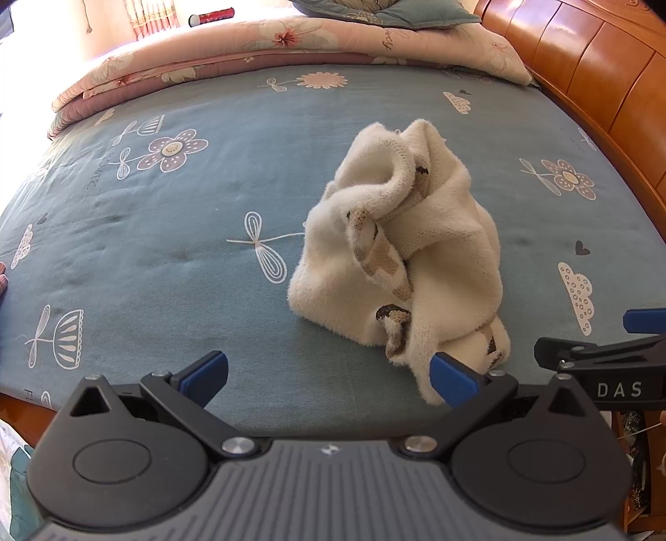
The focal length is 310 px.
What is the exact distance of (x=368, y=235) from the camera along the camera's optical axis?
270 mm

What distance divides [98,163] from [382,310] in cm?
79.6

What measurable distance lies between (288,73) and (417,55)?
0.440 m

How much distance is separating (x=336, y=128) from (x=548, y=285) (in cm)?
52.2

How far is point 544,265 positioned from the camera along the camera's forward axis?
1.411 feet

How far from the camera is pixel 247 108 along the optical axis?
68.4cm

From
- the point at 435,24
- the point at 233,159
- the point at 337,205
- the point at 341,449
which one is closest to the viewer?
the point at 341,449

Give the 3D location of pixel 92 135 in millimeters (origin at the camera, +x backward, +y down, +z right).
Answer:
(-703, -478, -778)

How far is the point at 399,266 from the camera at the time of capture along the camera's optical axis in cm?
31.7

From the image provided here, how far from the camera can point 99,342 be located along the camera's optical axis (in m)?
0.367

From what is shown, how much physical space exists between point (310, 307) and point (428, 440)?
30.5cm

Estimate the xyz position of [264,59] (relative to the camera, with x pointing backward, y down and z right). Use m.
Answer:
(-0.821, -0.735, -0.218)

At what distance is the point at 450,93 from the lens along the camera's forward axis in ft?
2.465

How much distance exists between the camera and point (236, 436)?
63 millimetres

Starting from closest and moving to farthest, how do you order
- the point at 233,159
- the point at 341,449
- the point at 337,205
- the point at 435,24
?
the point at 341,449 < the point at 337,205 < the point at 233,159 < the point at 435,24

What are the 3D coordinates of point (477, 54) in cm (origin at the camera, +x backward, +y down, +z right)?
(-78.6, -80.1, 51.9)

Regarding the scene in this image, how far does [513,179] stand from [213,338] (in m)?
0.629

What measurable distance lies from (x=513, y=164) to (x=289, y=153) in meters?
0.489

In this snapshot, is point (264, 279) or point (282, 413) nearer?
point (282, 413)

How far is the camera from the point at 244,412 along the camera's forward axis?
1.087ft

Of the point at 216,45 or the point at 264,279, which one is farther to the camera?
the point at 216,45

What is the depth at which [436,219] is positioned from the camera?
30.6cm

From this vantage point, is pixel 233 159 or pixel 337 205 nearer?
pixel 337 205
